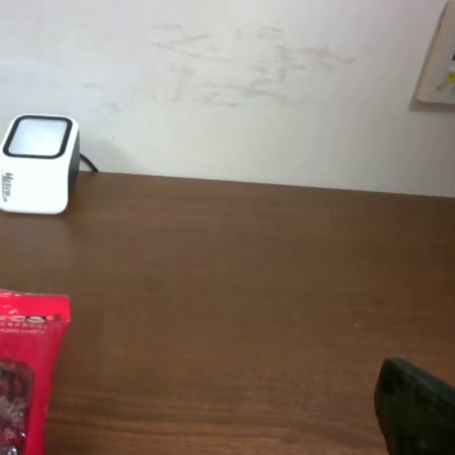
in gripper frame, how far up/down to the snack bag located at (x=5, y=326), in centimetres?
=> down: 10.2
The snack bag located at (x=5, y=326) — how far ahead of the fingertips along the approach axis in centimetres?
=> 14.6
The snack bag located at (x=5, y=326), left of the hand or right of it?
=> left
